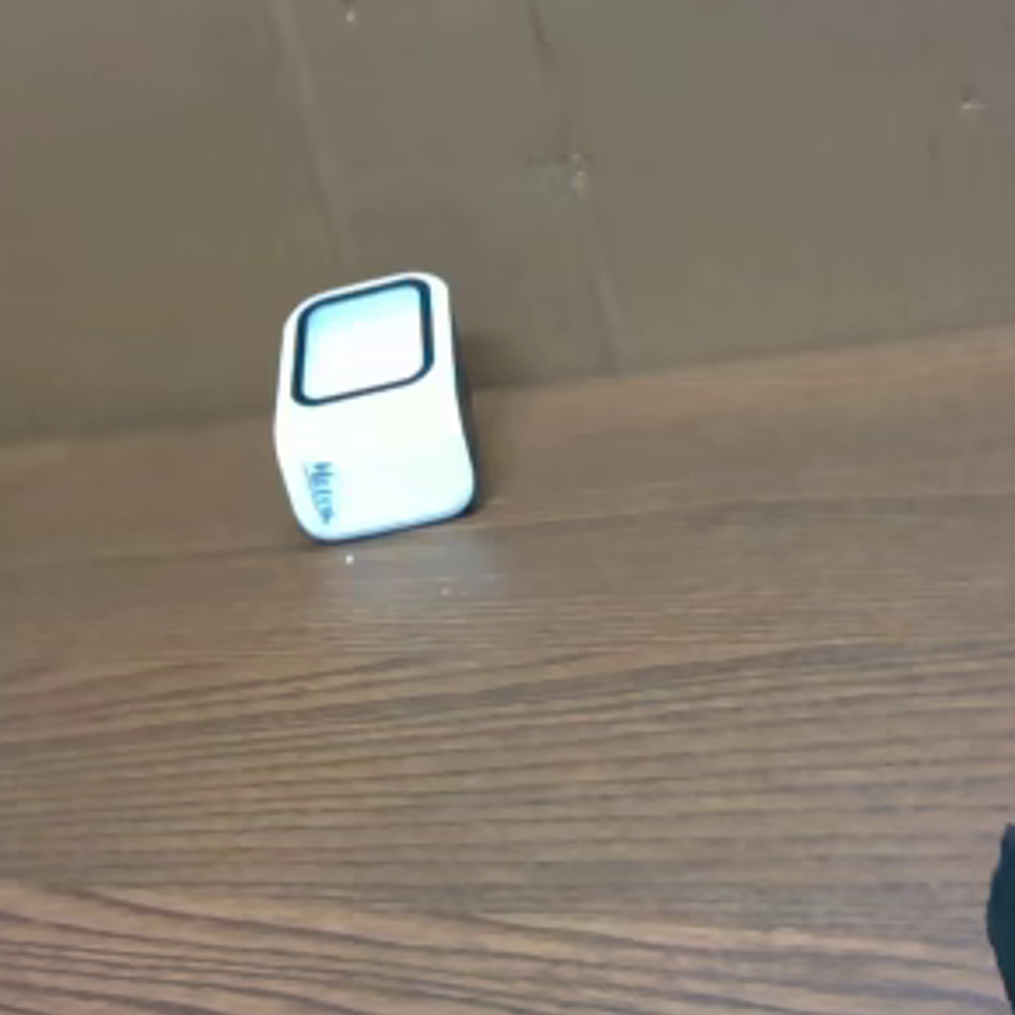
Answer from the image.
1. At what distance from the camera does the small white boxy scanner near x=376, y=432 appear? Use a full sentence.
The estimated depth of the small white boxy scanner near x=376, y=432 from the camera is 529 mm.
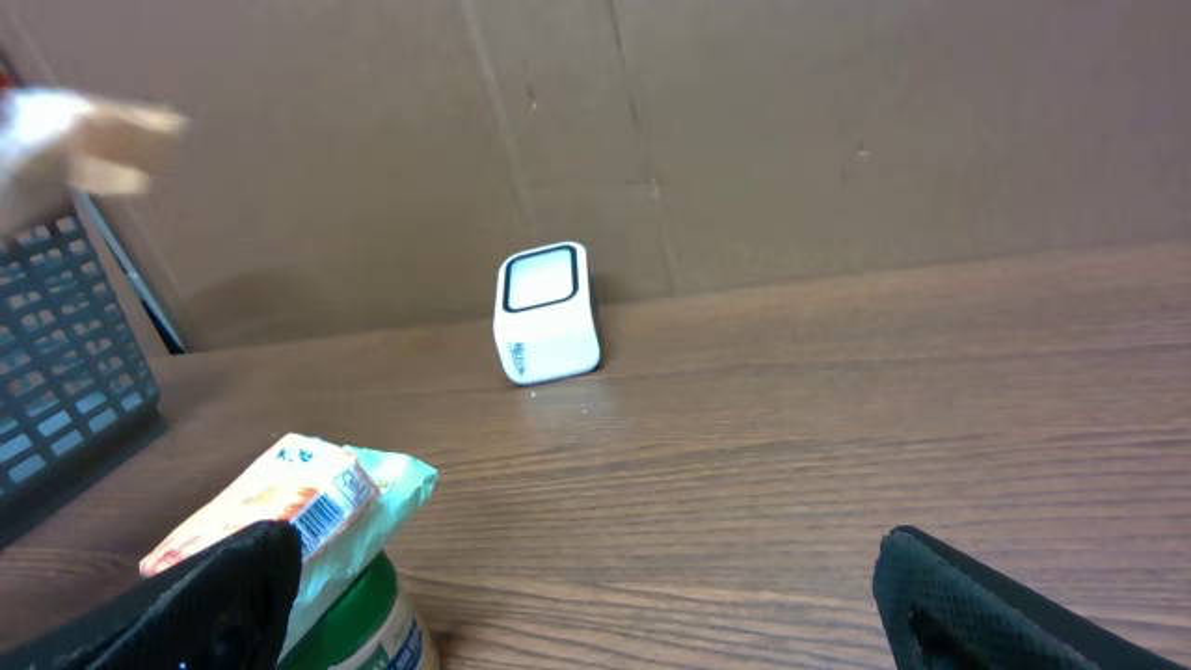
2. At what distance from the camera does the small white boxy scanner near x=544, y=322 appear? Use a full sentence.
The estimated depth of the small white boxy scanner near x=544, y=322 from the camera is 531 mm.
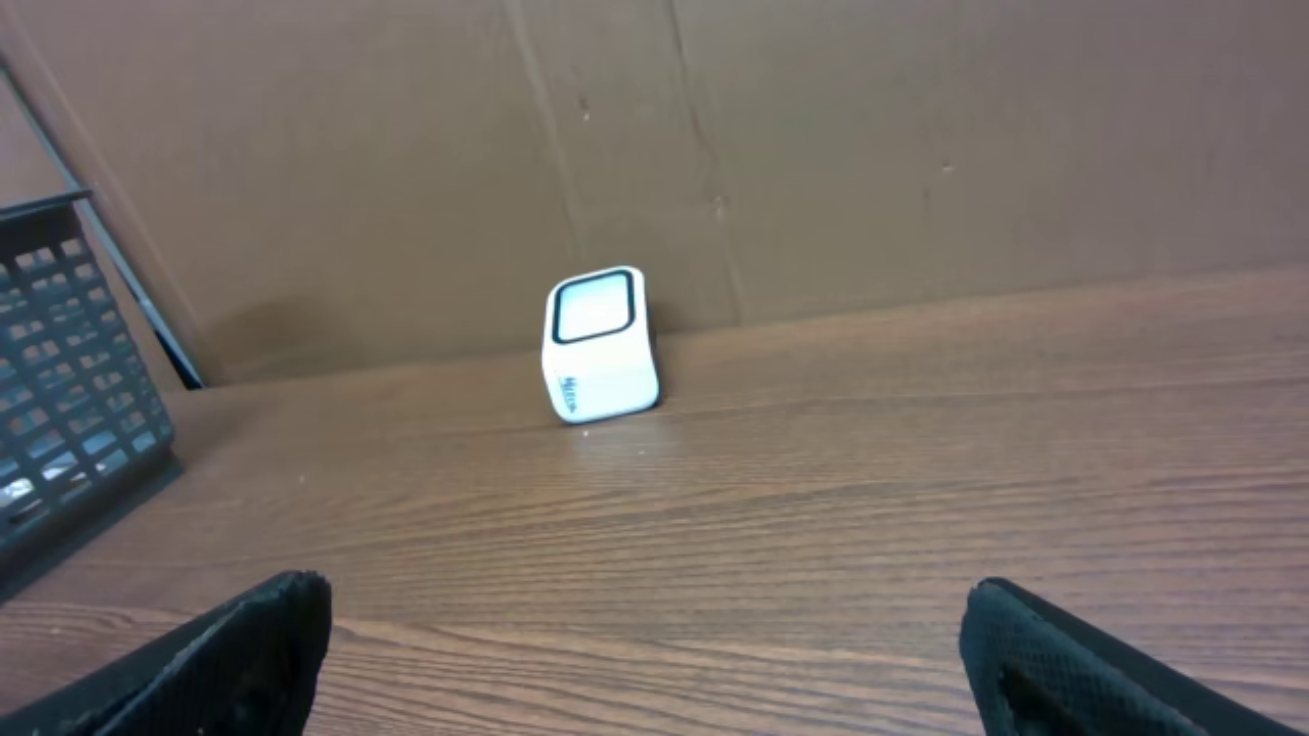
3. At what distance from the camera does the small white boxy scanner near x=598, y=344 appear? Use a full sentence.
The estimated depth of the small white boxy scanner near x=598, y=344 from the camera is 534 mm.
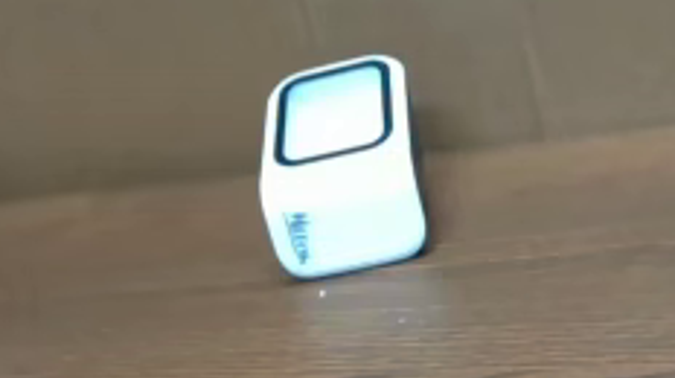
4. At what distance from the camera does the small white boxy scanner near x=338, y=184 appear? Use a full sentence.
The estimated depth of the small white boxy scanner near x=338, y=184 from the camera is 530 mm.
